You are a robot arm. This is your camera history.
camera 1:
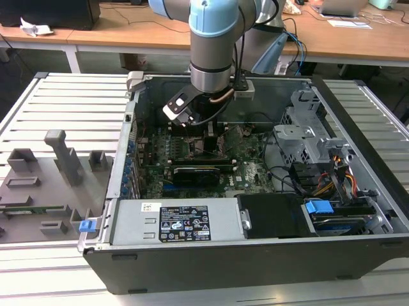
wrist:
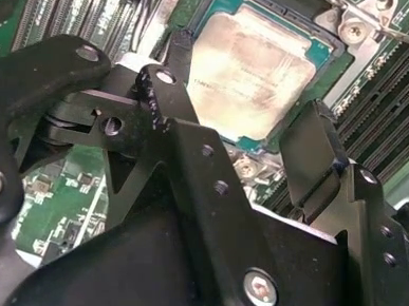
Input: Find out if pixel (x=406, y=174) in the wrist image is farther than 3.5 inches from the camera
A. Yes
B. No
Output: A. Yes
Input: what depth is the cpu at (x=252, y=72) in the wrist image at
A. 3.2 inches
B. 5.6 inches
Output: B. 5.6 inches
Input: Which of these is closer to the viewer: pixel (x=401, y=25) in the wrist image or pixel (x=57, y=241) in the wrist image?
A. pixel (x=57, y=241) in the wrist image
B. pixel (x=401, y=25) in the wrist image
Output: B. pixel (x=401, y=25) in the wrist image
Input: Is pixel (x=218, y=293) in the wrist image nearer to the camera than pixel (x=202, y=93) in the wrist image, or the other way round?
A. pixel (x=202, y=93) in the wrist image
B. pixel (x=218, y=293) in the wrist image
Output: B. pixel (x=218, y=293) in the wrist image
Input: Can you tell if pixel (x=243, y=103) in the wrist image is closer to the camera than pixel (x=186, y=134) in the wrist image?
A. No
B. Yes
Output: A. No
